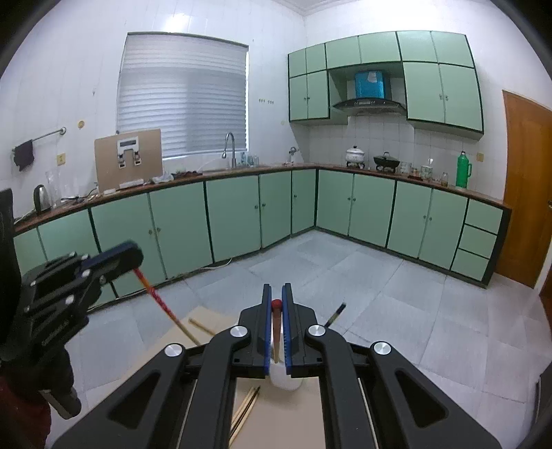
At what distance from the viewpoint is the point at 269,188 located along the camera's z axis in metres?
1.83

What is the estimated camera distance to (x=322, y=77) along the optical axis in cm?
188.6

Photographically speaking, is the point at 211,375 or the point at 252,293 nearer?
the point at 211,375

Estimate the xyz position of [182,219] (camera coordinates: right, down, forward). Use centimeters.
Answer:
(-65.1, -11.6, 139.2)

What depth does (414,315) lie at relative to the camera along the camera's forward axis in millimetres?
1077

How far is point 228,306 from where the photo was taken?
1.27 m

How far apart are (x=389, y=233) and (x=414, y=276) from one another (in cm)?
49.7

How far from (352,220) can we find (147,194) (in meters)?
1.88

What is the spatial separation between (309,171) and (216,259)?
1.32 m

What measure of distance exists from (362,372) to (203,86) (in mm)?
2271

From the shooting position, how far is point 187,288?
4.692ft

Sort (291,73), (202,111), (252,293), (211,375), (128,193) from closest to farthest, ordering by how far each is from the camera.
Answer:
1. (211,375)
2. (128,193)
3. (252,293)
4. (202,111)
5. (291,73)

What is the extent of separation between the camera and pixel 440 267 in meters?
1.48

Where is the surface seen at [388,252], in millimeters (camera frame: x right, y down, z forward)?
(1116, 166, 1886)

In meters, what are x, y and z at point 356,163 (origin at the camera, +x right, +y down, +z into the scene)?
(0.879, -0.775, 2.089)

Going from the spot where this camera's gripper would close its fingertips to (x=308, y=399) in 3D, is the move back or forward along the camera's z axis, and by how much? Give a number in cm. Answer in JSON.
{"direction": "forward", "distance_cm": 18.2}

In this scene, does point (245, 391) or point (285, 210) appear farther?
point (285, 210)

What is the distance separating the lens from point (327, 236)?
7.640 feet

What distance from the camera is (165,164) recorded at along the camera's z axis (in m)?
1.63

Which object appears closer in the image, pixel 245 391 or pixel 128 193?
pixel 245 391

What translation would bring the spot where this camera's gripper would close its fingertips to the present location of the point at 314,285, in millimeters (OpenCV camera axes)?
(275, 321, 1348)

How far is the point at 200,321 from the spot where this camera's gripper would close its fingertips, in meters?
0.47

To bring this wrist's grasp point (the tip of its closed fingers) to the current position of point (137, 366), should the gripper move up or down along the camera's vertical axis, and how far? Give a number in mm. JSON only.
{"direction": "down", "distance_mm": 263}

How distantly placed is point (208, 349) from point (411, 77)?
7.362ft

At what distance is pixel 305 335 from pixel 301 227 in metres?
2.27

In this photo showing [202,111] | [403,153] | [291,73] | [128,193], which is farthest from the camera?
[291,73]

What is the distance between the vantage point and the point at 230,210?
1.63m
